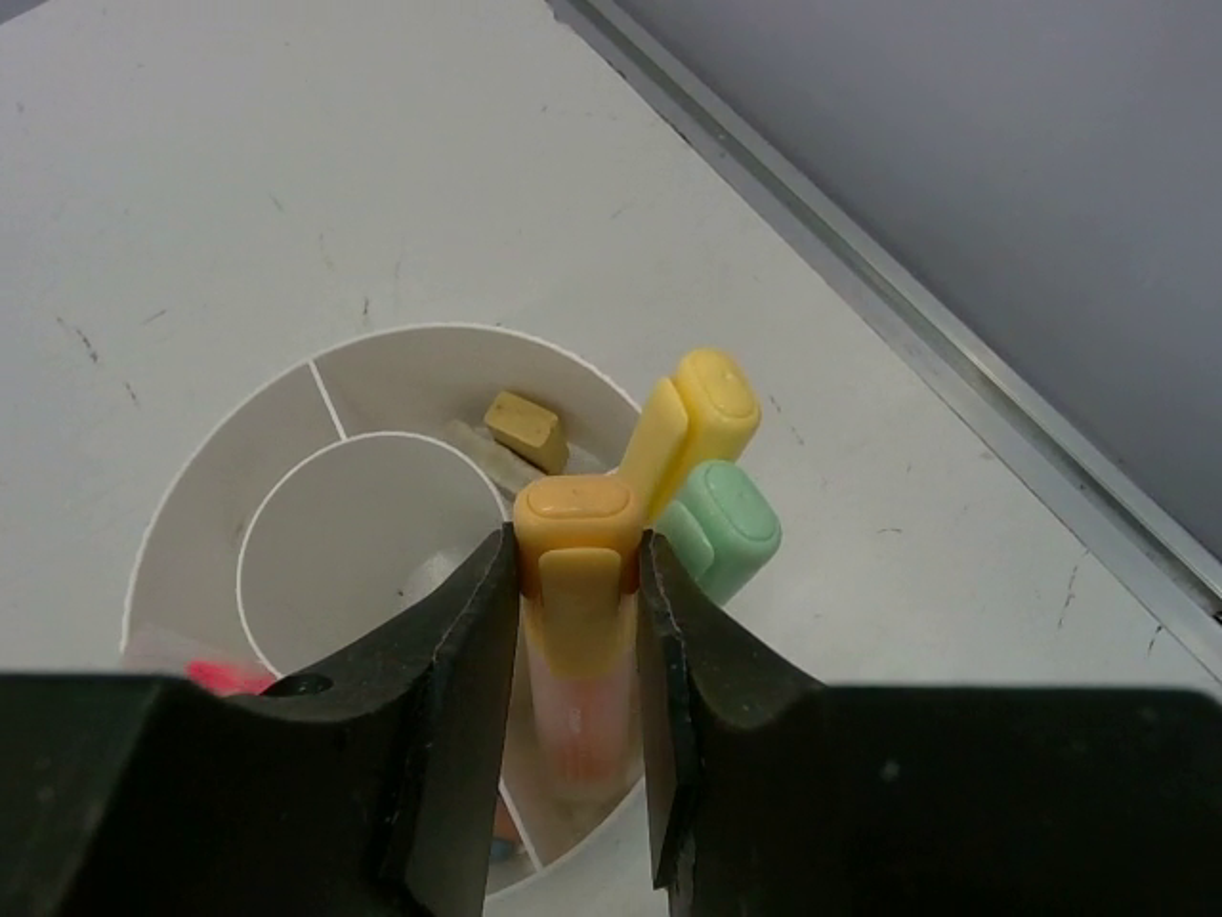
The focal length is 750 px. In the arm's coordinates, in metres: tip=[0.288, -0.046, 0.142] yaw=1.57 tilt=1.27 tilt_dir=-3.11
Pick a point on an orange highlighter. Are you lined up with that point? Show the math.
Orange highlighter: pixel (579, 524)
Going straight down, the gripper lands at: (579, 552)
Offset right in the picture ≈ 0.003 m
Offset up in the picture ≈ 0.000 m
Picture right, in the arm's axes = (cos(yaw), sin(yaw)) = (cos(1.57), sin(1.57)) = (0.001, 1.000)
Picture up, in the arm's axes = (-sin(yaw), cos(yaw)) = (-1.000, 0.001)
Move = offset right · picture right + offset up · picture up = 0.003 · (0.001, 1.000) + 0.000 · (-1.000, 0.001) = (0.000, 0.003) m
Goal = tip + move = (0.288, -0.046) + (0.000, 0.003) = (0.288, -0.043) m
Distance to move = √(0.000² + 0.003²) = 0.003 m
Lined up (within 0.02 m)? 0.003 < 0.02, so yes
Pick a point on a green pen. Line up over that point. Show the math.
Green pen: pixel (718, 524)
Going straight down, the gripper lands at: (579, 552)
Offset right in the picture ≈ 0.028 m
Offset up in the picture ≈ 0.005 m
Picture right, in the arm's axes = (cos(yaw), sin(yaw)) = (cos(1.57), sin(1.57)) = (0.001, 1.000)
Picture up, in the arm's axes = (-sin(yaw), cos(yaw)) = (-1.000, 0.001)
Move = offset right · picture right + offset up · picture up = 0.028 · (0.001, 1.000) + 0.005 · (-1.000, 0.001) = (-0.005, 0.028) m
Goal = tip + move = (0.288, -0.046) + (-0.005, 0.028) = (0.283, -0.018) m
Distance to move = √((-0.005)² + 0.028²) = 0.028 m
Lined up to begin with (within 0.02 m)? 0.028 ≥ 0.02, so no
